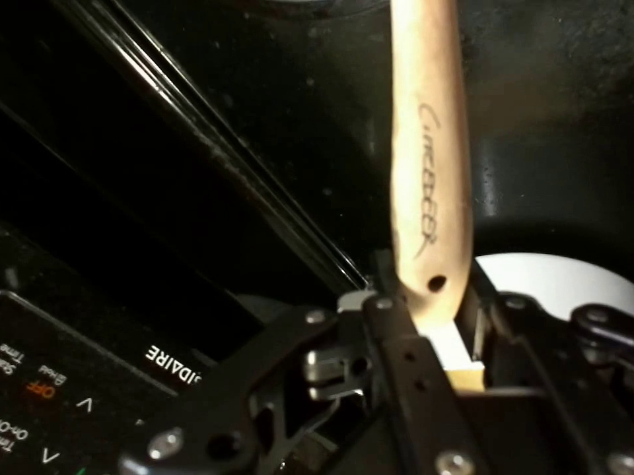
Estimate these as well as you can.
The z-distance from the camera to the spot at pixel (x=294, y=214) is 16 in.
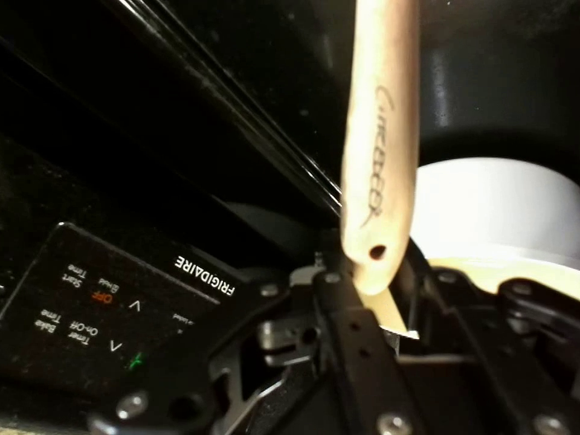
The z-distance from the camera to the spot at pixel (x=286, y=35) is 13 in.
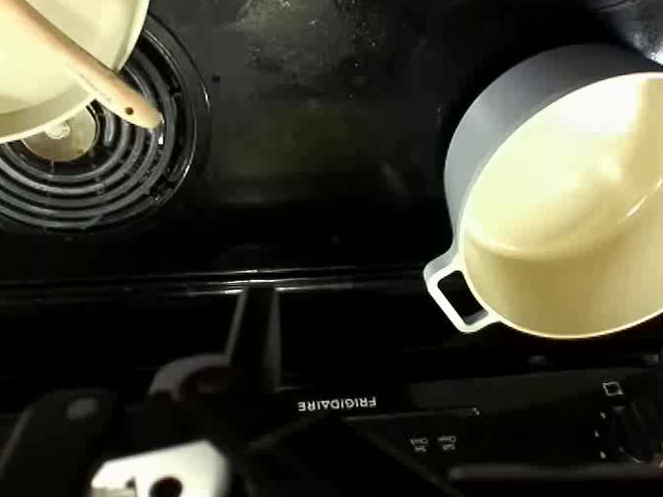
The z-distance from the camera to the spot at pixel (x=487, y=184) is 27 in.
